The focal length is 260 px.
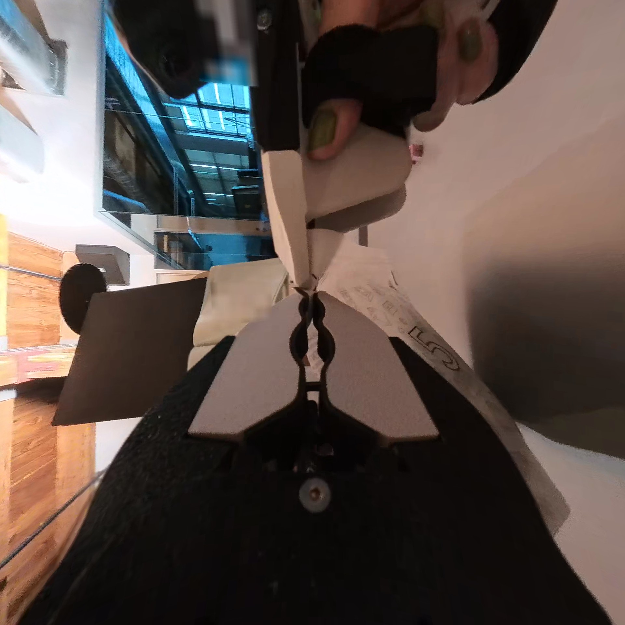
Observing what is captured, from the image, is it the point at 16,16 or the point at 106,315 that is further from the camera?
the point at 16,16

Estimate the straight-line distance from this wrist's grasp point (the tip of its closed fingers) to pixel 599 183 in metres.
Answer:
0.188

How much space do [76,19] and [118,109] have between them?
4.570 feet

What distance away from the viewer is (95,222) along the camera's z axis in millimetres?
2514

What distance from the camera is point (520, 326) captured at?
20.9cm

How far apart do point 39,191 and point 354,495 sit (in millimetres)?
3476

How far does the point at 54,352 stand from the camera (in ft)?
7.688

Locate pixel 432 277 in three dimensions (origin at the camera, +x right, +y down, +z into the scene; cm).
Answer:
(14.5, -4.3, 31.7)

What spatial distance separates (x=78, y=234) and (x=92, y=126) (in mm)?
1069

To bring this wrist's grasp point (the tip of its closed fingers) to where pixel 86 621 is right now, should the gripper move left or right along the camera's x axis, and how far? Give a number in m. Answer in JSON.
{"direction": "left", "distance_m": 0.032}

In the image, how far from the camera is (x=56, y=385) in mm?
3205

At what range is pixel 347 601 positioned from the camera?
1.50 inches

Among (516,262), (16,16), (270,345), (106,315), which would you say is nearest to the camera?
(270,345)

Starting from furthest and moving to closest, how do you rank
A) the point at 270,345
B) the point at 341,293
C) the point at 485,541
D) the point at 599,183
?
1. the point at 599,183
2. the point at 341,293
3. the point at 270,345
4. the point at 485,541

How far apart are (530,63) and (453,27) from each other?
172 millimetres

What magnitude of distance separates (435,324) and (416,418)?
27.1cm

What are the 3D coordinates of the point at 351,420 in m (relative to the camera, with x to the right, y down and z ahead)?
(0.010, 0.028, 0.067)

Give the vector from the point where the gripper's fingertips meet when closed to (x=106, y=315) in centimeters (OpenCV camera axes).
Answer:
(-45.8, 1.5, 43.8)

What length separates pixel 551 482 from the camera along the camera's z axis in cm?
14.8

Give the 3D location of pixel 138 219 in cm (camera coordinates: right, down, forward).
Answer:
(-217.9, -116.6, 327.8)

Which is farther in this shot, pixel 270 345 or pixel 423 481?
pixel 270 345

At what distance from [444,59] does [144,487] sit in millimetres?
168

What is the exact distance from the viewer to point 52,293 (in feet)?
10.557

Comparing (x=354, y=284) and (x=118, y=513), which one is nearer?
(x=118, y=513)

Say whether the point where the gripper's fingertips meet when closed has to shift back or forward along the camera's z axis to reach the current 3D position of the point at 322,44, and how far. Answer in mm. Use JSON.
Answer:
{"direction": "back", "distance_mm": 54}

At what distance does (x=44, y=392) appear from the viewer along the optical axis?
3.088 meters

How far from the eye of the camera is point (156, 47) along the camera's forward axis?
137mm
